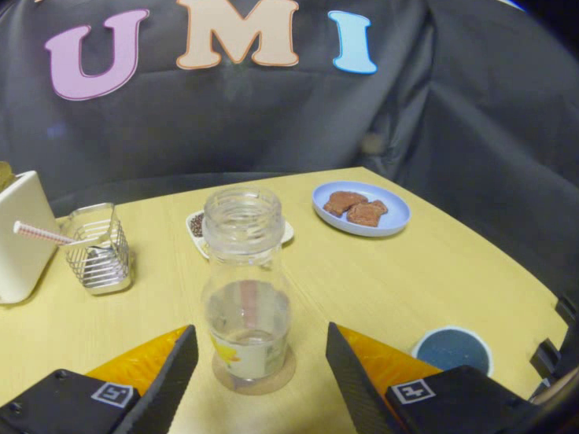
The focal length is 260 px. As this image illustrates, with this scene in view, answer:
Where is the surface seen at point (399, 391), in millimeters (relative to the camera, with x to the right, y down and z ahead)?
(40, 67, 62)

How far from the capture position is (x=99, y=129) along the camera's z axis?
49.0 centimetres

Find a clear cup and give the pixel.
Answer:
(97, 247)

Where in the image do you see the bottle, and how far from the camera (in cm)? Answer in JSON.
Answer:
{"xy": [245, 288], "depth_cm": 12.9}

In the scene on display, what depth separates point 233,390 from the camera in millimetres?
182

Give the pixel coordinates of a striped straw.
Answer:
(42,234)

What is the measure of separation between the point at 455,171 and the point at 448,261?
696 millimetres

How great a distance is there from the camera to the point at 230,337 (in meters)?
0.140

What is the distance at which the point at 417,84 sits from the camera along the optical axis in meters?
0.813

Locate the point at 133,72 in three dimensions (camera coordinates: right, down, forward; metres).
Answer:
(-0.375, -0.426, 0.455)

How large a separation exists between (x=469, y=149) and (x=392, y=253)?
2.459 feet

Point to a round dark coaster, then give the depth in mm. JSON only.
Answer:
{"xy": [453, 351], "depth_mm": 152}

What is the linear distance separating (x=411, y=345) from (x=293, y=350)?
13.3 centimetres

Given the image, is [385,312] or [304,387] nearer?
[304,387]

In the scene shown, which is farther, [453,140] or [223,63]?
[453,140]

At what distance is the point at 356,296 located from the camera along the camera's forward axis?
309 mm

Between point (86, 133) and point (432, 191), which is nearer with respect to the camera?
point (86, 133)

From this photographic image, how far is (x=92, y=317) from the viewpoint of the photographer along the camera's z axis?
221mm

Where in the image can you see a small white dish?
[197,228]

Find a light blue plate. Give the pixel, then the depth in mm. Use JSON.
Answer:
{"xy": [395, 215], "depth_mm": 492}

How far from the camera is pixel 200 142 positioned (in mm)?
633

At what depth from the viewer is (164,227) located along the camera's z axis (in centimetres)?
40.1

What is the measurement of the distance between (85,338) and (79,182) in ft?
1.801
